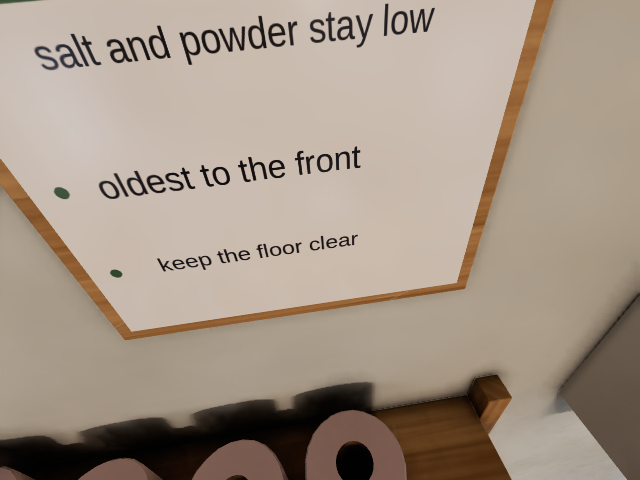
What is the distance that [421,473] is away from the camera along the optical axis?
0.37 m

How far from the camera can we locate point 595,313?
1.181 feet

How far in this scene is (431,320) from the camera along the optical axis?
32.6 cm

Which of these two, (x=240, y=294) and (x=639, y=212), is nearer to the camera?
(x=240, y=294)

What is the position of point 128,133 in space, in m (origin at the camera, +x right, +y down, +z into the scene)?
(-0.108, -0.060, 0.163)

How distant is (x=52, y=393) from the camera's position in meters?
0.32

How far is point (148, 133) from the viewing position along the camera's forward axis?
16.5cm

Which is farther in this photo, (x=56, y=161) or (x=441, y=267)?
(x=441, y=267)

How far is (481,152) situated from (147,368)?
37.7 cm

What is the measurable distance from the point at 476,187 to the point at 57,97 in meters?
0.26

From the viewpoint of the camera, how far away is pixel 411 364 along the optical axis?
0.38 m

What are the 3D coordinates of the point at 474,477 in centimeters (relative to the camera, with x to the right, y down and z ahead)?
(19.6, 30.1, 36.6)

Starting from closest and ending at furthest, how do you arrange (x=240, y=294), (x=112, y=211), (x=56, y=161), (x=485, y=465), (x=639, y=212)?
1. (x=56, y=161)
2. (x=112, y=211)
3. (x=240, y=294)
4. (x=639, y=212)
5. (x=485, y=465)

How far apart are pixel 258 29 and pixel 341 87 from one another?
51 mm

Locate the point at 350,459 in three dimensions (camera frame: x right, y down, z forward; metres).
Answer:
(0.038, 0.272, 0.358)

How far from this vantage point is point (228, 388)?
35.6 cm

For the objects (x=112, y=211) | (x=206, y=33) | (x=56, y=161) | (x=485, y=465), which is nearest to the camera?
(x=206, y=33)

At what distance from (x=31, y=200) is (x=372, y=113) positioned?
21.7 centimetres

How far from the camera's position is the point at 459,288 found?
0.28 meters

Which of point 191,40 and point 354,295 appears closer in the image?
point 191,40

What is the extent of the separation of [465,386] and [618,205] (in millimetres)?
309

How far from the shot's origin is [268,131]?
17.2 centimetres

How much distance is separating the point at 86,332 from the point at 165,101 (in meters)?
0.24
